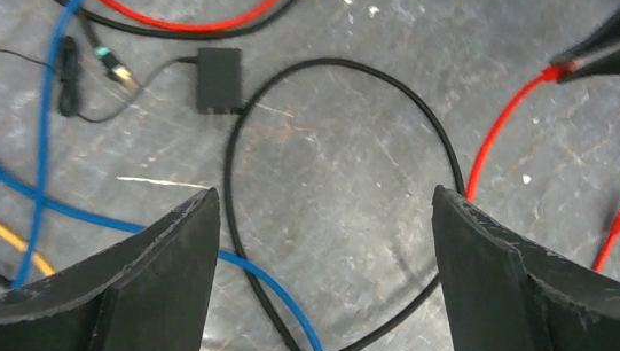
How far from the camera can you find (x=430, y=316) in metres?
0.414

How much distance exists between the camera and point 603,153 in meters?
0.449

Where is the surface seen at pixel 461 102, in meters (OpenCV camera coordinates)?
(0.136, -0.065, 0.435)

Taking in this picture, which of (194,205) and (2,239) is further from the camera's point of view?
(2,239)

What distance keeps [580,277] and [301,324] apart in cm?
31.4

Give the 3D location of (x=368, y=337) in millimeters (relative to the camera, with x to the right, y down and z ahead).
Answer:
(44, 119, 373)

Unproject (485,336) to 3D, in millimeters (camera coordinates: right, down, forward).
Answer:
(35, 32, 101)

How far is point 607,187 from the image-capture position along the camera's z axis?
44.6cm

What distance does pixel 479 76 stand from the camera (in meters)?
0.440

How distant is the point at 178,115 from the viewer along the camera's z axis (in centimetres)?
40.2

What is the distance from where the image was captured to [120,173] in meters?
0.393

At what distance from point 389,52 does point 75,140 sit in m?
0.268

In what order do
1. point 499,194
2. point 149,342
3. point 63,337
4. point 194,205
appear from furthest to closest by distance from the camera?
point 499,194, point 194,205, point 149,342, point 63,337

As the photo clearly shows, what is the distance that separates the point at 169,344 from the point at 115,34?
1.170 feet

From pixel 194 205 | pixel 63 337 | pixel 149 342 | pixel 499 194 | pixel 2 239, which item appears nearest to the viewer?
pixel 63 337

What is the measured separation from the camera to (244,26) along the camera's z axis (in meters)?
0.416

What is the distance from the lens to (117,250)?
0.328ft

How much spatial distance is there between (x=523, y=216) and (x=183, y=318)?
0.384m

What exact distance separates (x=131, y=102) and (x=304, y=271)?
19.2 centimetres

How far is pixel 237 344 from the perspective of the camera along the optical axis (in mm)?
393

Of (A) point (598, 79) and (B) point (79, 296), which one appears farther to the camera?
(A) point (598, 79)

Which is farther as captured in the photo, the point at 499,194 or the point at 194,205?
the point at 499,194

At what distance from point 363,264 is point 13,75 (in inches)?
12.34
